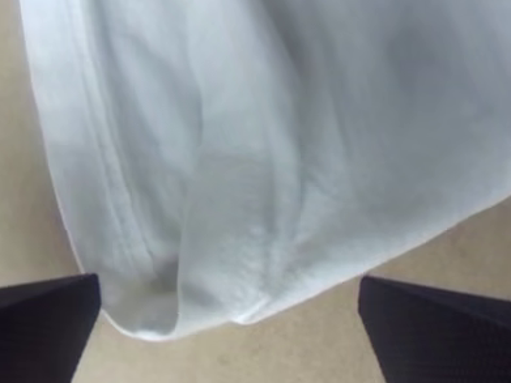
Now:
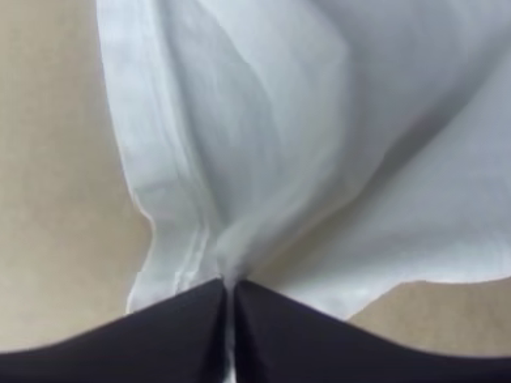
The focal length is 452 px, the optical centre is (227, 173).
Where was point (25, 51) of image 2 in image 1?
out of view
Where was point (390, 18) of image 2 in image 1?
out of view
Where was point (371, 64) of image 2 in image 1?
out of view
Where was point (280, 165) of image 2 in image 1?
[198, 70]
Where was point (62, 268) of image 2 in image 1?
out of view
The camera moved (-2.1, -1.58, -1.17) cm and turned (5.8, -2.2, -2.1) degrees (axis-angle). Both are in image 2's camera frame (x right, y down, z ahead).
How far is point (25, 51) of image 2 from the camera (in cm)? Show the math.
In image 1: out of view, so can't triangulate
Depth ~ 14.0 cm
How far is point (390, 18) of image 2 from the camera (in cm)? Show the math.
In image 1: out of view, so can't triangulate
Depth ~ 19.7 cm
